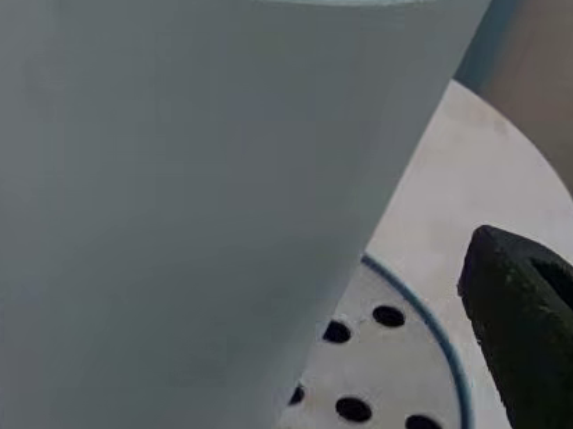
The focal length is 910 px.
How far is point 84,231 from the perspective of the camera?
0.132 metres

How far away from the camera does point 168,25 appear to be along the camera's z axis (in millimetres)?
107

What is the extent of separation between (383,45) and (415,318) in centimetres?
14.2

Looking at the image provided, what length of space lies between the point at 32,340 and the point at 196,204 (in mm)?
49

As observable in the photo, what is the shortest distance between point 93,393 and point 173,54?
72mm

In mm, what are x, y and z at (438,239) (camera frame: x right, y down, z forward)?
(56, 10, 382)

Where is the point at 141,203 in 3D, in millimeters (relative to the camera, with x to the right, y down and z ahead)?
(-20, -2, 127)

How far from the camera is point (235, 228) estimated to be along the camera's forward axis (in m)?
0.131

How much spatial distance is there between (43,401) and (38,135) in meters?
0.061

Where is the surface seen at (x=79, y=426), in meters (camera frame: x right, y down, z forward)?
(-0.038, 0.039, 0.163)

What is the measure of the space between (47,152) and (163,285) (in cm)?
2.7

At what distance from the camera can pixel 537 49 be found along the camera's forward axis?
1.292 metres

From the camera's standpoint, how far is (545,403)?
117 millimetres

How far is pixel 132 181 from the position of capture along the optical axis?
0.124 metres

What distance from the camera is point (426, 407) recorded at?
22.6cm

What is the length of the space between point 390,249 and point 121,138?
0.260 metres

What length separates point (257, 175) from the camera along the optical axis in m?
0.124

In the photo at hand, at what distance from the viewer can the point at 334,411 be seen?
8.60 inches
